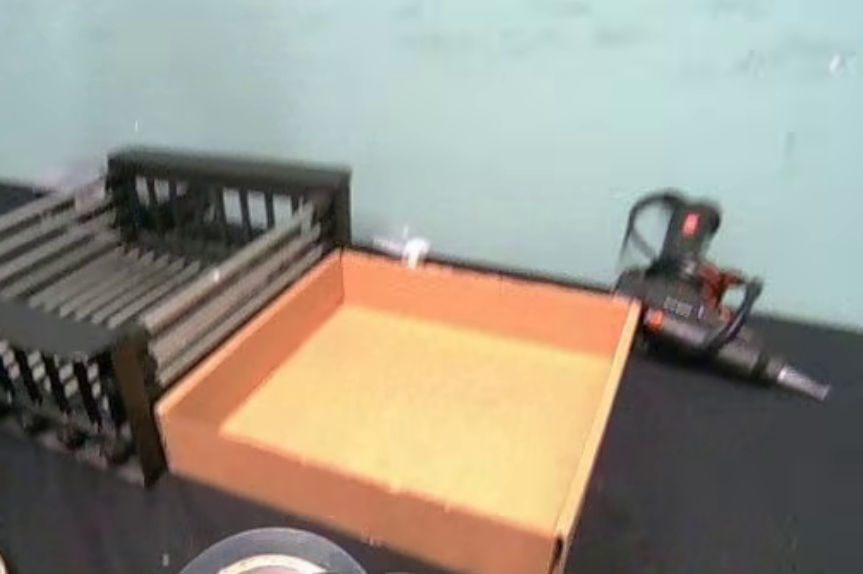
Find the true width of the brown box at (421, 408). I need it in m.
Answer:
approx. 0.199 meters
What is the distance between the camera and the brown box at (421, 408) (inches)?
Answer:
approx. 15.3 inches
